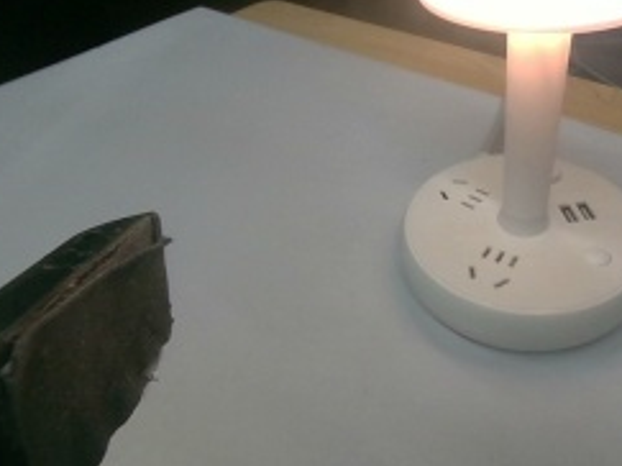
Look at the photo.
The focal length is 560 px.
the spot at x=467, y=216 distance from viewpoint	10.4 inches
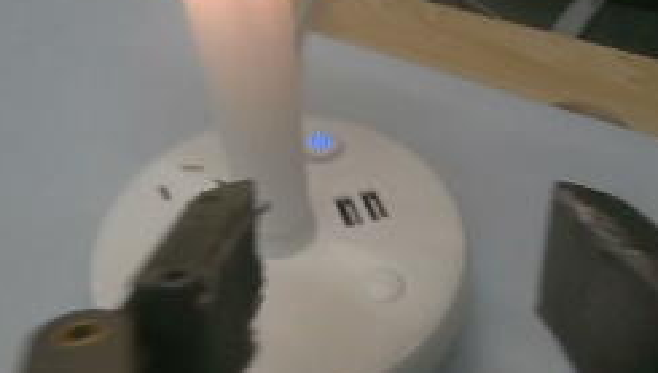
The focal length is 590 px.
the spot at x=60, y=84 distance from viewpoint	11.6 inches
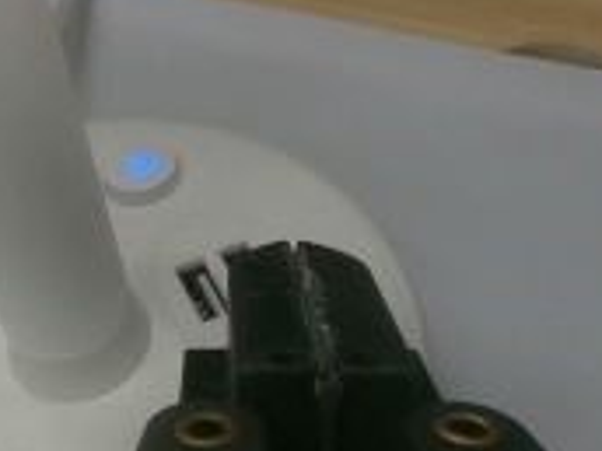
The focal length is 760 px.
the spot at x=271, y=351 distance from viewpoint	3.1 inches
